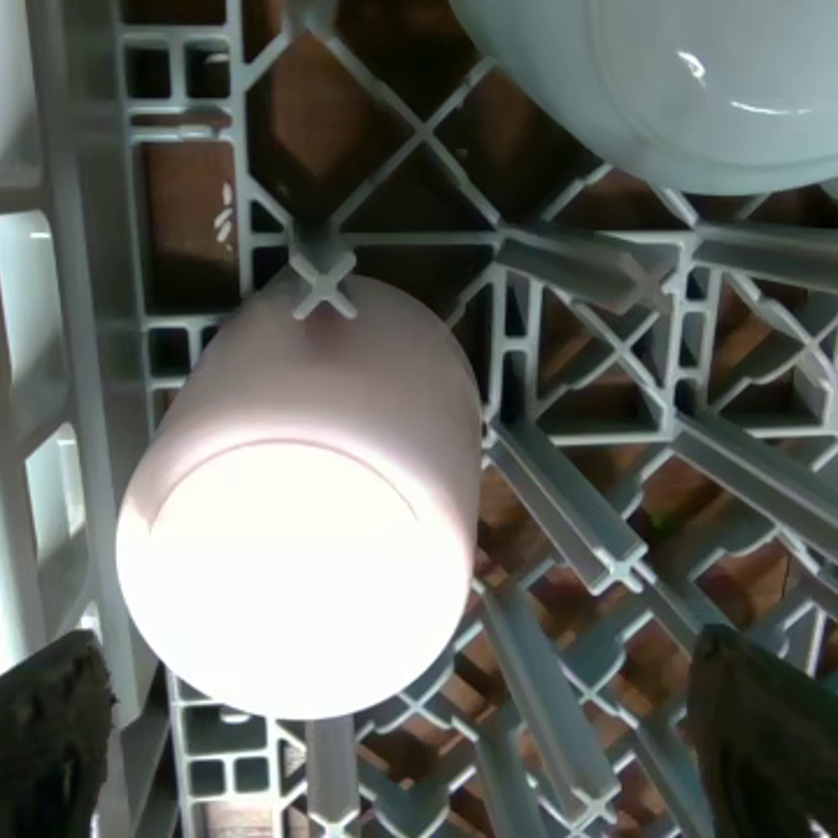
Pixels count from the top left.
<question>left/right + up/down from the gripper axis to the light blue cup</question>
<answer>You'd go 2.3 inches right and 2.7 inches up.</answer>
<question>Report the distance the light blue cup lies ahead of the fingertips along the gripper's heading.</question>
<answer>Roughly 2.4 inches.</answer>
